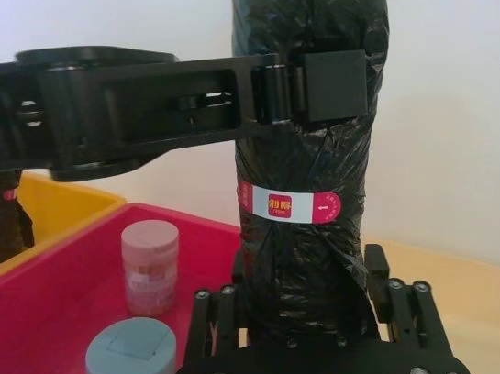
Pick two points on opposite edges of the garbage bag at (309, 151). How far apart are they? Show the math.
True size ≈ 4.0 cm
Opposite edges: (236, 151), (368, 151)
Size in pixels = 368 - 236 = 132 px
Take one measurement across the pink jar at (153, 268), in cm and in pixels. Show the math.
True size ≈ 4.5 cm
Opposite edges: (124, 268), (176, 268)
Size in pixels = 176 - 124 = 52 px
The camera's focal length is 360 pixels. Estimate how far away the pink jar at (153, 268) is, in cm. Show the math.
Distance = focal length * true size / size in pixels = 360 * 4.5 / 52 = 31.2 cm
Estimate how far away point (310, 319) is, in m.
0.135
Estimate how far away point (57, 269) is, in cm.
31.1
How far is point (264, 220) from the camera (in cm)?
12.7
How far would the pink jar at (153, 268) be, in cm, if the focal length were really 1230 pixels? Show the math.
Distance = focal length * true size / size in pixels = 1230 * 4.5 / 52 = 106.4 cm
